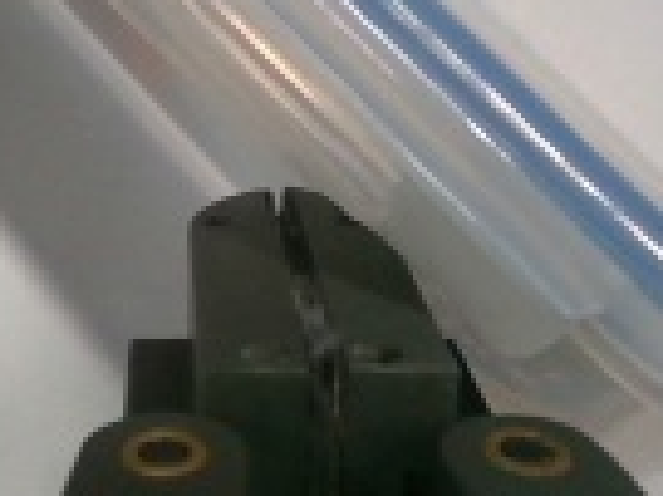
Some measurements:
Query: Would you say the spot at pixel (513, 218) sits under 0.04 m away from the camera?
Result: no
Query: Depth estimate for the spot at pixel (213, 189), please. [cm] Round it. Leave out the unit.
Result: 14
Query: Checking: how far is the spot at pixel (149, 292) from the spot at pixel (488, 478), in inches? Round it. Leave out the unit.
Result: 3
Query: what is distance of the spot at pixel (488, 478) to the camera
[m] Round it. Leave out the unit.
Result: 0.07
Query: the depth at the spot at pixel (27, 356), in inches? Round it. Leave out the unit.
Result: 5
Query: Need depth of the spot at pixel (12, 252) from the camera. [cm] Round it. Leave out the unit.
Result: 13
